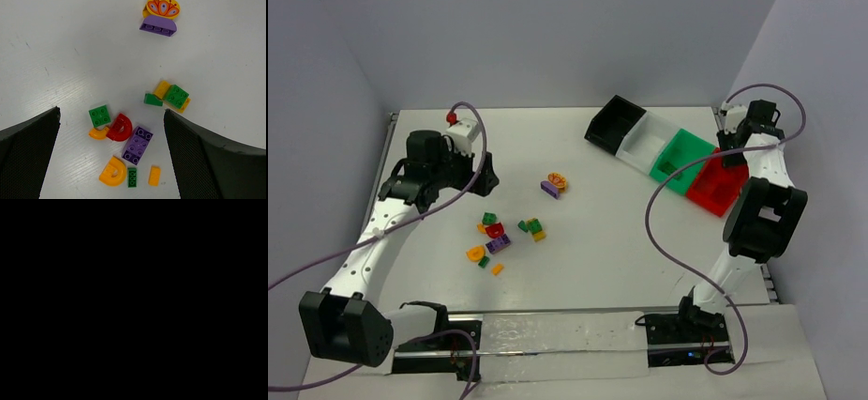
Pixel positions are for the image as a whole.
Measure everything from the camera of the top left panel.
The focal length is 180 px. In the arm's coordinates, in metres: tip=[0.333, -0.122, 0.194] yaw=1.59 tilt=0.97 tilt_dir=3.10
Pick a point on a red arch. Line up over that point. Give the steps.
Red arch: pixel (120, 126)
Where the gripper would land: (106, 108)
Offset right in the picture ≈ 0.026 m
Offset up in the picture ≈ -0.034 m
Picture right, in the arm's axes = (cos(yaw), sin(yaw)) = (cos(1.59), sin(1.59)) = (-0.019, 1.000)
Picture up, in the arm's axes = (-sin(yaw), cos(yaw)) = (-1.000, -0.019)
Move = offset right × picture right + offset up × picture up = 0.026 × (-0.019, 1.000) + (-0.034) × (-1.000, -0.019) = (0.034, 0.027) m
Goal = tip + move = (0.333, -0.122) + (0.034, 0.027) = (0.367, -0.095) m
Length of the move = √(0.034² + 0.027²) = 0.043 m
Lined up before the move (within 0.02 m)? 0.043 ≥ 0.02, so no
